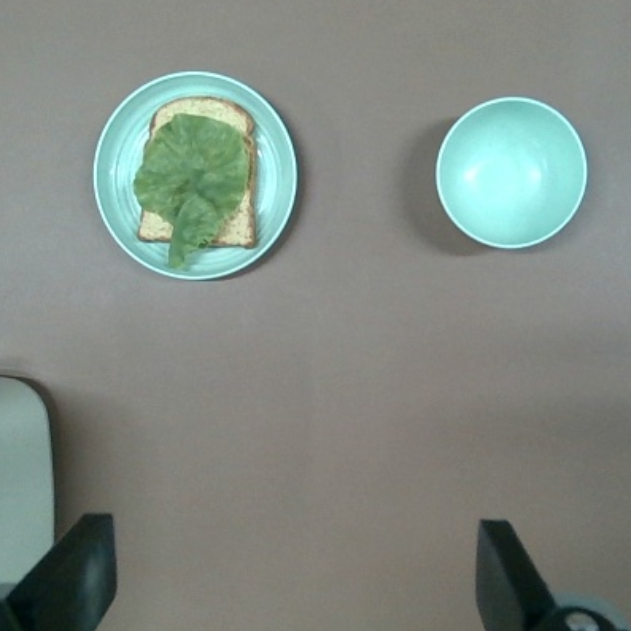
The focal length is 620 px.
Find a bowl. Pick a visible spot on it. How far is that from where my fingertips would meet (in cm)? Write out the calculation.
Where the fingertips would meet: pixel (296, 553), depth: about 16.4 cm
Bowl: pixel (512, 169), depth: about 59.6 cm
Forward = object depth - fingertip depth = 59.6 - 16.4 = 43.2 cm
Right of the fingertips: about 18.2 cm
Down from the fingertips: about -20.8 cm
Total distance = sqrt(forward^2 + right^2 + down^2) = sqrt(43.2^2 + 18.2^2 + (-20.8)^2) = 51.3 cm
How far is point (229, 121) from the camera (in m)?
0.591
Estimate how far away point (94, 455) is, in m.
0.645
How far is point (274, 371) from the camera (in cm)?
63.0
